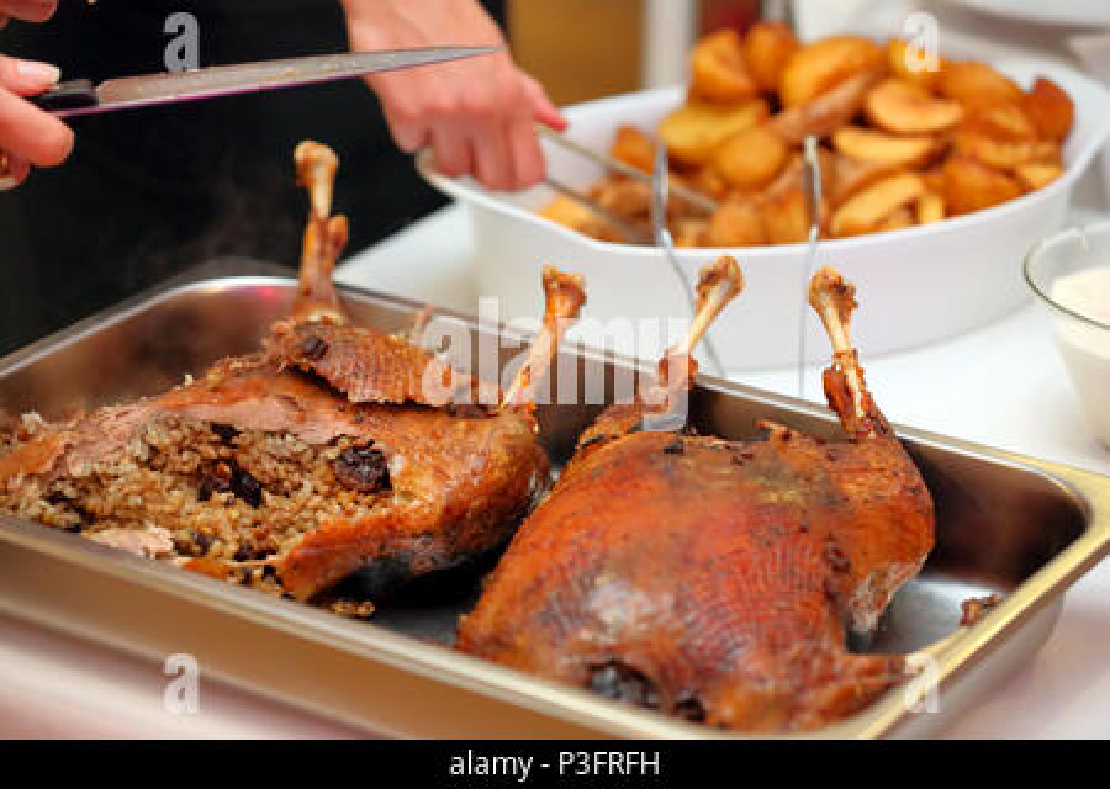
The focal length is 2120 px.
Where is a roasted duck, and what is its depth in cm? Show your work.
Location: (719, 555)
Opposite edges: (462, 649), (911, 467)
Span in pixels = √((911 - 462)² + (649 - 467)²) = 484 px
True span ≈ 18.6 cm
Depth = focal length · true span / span in pixels = 2120 · 18.6 / 484 = 81.5 cm
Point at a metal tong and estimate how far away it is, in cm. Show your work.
Location: (810, 252)
Opposite edges: (800, 398), (815, 136)
Span in pixels = √((815 - 800)² + (398 - 136)²) = 262 px
True span ≈ 13.6 cm
Depth = focal length · true span / span in pixels = 2120 · 13.6 / 262 = 110.0 cm
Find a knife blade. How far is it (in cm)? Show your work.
Location: (240, 77)
Opposite edges: (38, 102), (501, 48)
Span in pixels = √((501 - 38)² + (102 - 48)²) = 466 px
True span ≈ 20.2 cm
Depth = focal length · true span / span in pixels = 2120 · 20.2 / 466 = 91.9 cm
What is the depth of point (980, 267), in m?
1.13
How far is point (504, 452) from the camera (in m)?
0.92
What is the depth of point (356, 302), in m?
1.06
